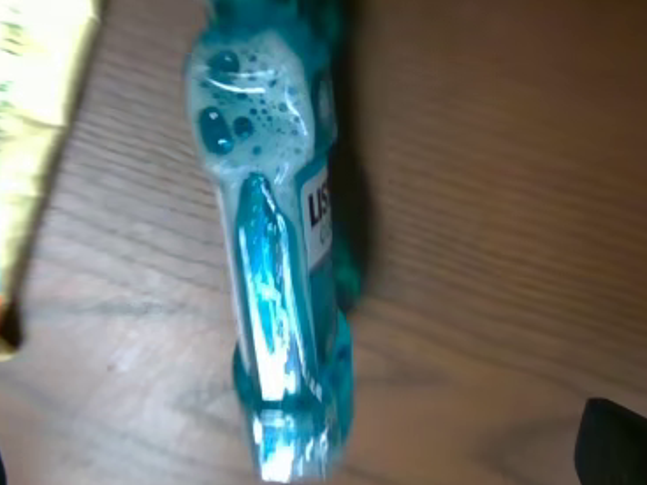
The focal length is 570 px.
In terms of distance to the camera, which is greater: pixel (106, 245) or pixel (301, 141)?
pixel (106, 245)
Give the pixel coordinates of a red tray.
No red tray in this image.
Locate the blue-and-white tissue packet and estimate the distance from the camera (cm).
Not in frame.
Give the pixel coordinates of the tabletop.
(559, 202)
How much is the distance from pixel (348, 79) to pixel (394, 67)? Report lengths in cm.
1.6
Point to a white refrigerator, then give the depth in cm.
Not in this picture.
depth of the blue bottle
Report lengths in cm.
15.3
